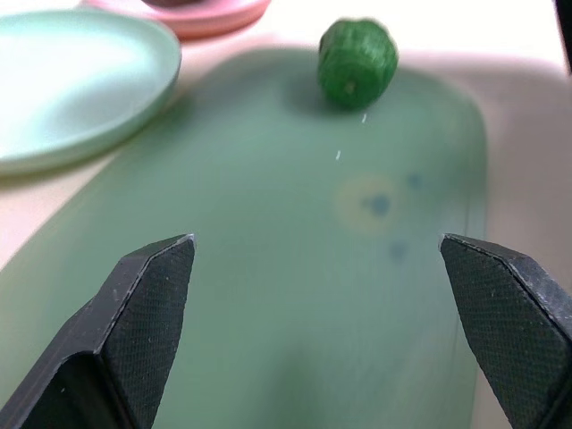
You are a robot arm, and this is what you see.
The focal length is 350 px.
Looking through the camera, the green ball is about 0.218 m away.
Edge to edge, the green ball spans 0.051 m.
